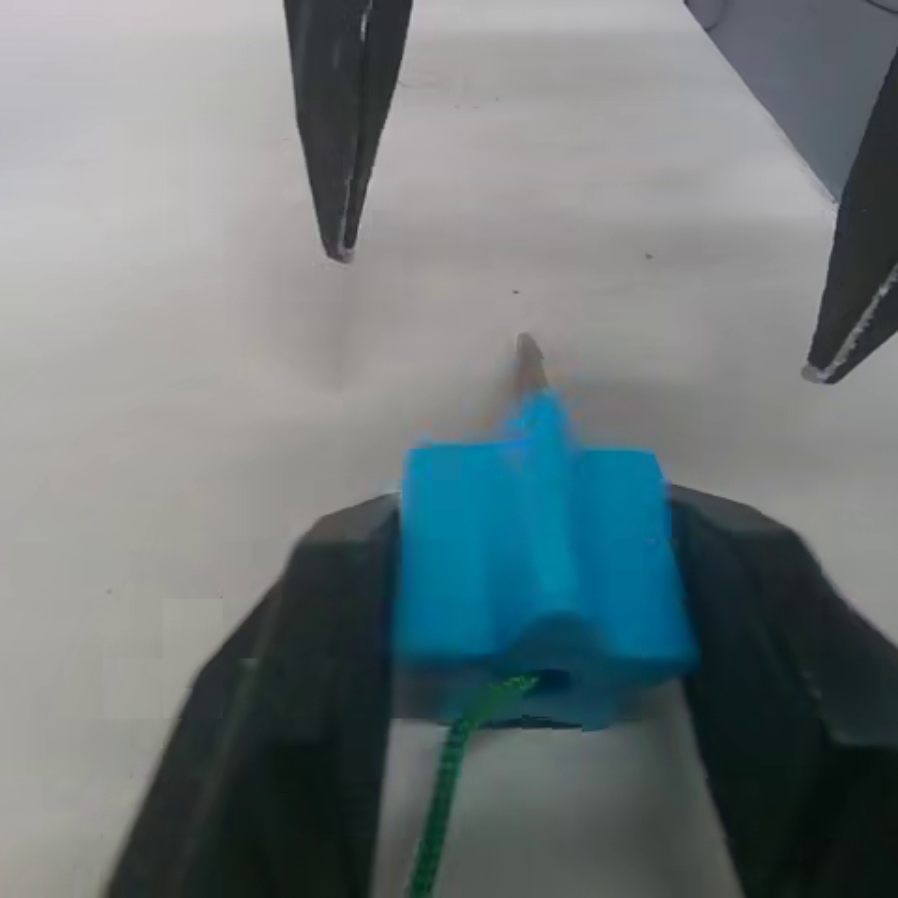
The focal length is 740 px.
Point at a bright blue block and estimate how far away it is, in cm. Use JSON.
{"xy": [534, 552], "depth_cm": 7.6}
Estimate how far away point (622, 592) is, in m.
0.079
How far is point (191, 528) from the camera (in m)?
0.109
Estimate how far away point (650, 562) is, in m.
0.082
